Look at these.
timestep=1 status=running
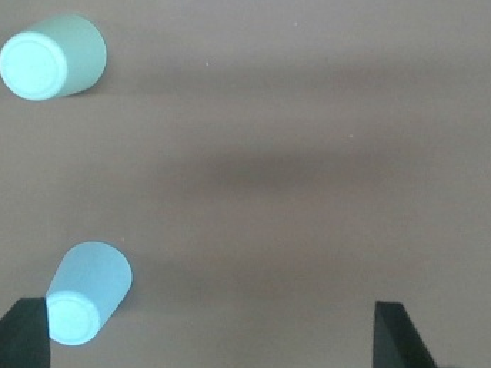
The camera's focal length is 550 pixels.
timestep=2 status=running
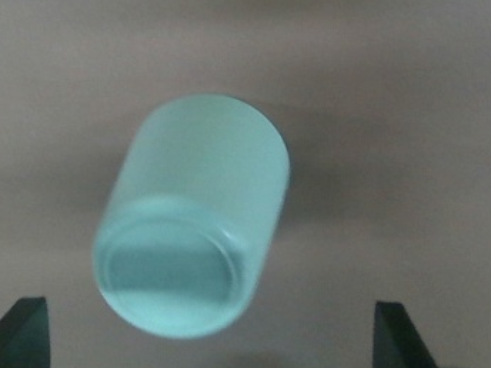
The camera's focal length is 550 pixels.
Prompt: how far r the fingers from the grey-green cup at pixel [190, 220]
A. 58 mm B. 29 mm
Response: B

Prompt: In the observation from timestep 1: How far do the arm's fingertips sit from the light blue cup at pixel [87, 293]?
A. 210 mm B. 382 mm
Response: B

